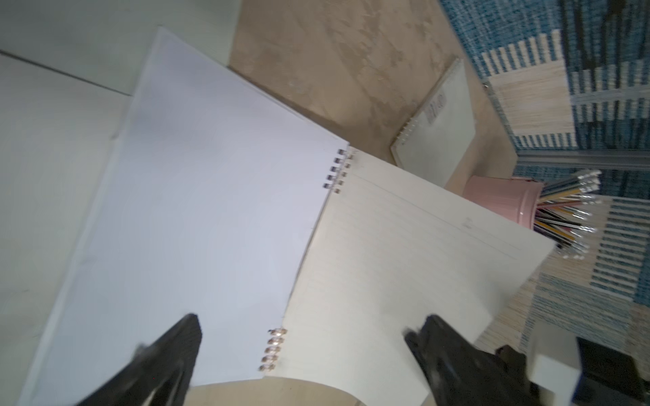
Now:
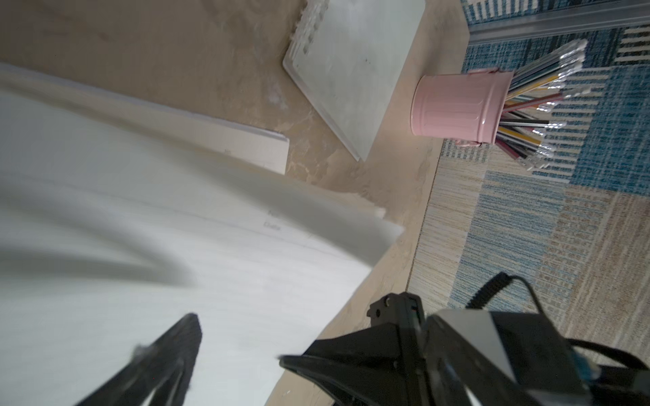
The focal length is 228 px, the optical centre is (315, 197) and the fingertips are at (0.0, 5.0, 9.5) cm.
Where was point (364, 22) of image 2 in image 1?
[435, 136]
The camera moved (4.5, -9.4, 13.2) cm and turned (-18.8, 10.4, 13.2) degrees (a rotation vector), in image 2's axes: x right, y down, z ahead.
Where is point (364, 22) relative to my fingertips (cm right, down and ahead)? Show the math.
Match in image 1: (435, 136)
Lens distortion: small, but non-square pixels can throw off triangulation
Depth by eye ~ 20.6 cm
Right of the camera ~ 4.5 cm
Down from the camera ~ -14.9 cm
From the fingertips = (right, down, depth) - fingertips = (4.5, -14.9, 20.6) - (0.0, 5.0, 9.5) = (4.5, -19.9, 11.1) cm
Would closing now pinch that exact spot? no
